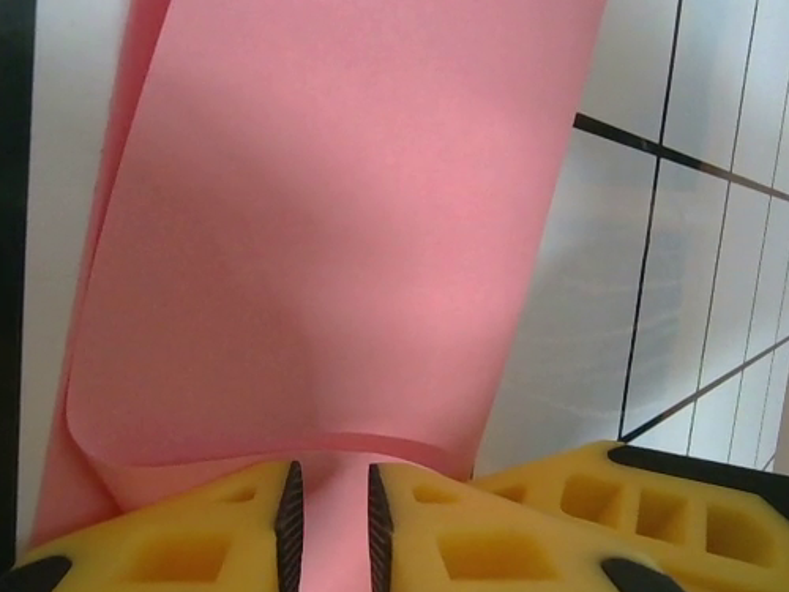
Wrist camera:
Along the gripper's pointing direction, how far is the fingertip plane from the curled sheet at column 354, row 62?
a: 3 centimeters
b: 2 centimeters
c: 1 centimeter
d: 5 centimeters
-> a
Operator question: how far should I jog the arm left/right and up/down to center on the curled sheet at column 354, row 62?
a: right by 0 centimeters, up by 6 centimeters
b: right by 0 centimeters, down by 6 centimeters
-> a
